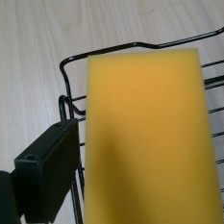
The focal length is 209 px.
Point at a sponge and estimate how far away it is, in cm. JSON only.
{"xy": [147, 119], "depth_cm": 11.5}
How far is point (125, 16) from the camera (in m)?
0.217
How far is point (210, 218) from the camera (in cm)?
9.7
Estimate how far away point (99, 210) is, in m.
0.102
